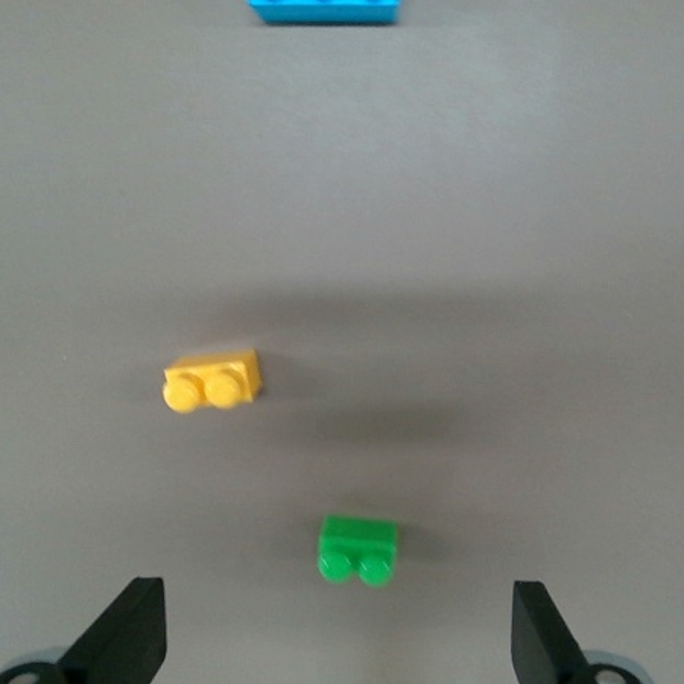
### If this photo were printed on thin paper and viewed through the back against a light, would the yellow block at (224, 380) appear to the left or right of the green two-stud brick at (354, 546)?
right

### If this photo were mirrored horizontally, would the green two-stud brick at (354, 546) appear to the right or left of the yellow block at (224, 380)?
left

